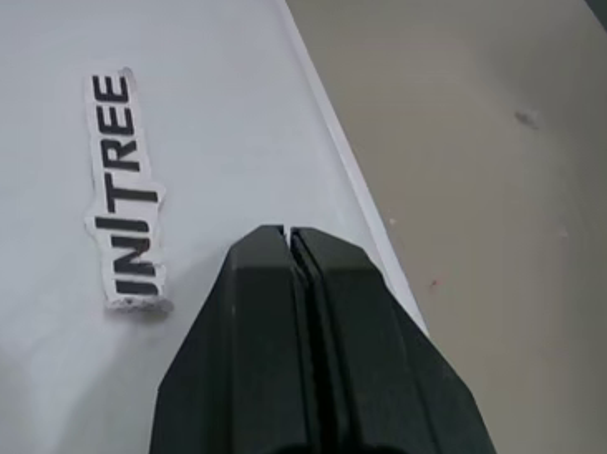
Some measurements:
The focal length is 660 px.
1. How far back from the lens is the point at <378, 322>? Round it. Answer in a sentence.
I'd estimate 3 inches.
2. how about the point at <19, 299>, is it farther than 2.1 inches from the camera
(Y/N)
Y
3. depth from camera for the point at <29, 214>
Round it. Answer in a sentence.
The depth is 4 inches.
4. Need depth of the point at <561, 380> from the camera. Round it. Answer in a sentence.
The depth is 6 inches.
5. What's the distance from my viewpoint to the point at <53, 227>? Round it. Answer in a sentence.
The point at <53, 227> sits about 4 inches away.
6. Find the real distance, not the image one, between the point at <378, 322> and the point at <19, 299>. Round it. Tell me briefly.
~2 inches
